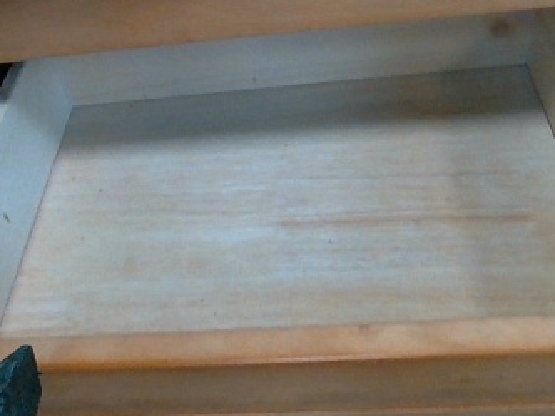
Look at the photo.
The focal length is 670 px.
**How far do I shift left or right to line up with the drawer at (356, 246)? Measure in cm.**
5.5 centimeters right

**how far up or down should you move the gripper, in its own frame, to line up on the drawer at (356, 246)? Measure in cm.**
13.8 centimeters down

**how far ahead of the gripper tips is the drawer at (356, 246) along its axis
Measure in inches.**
9.7 inches

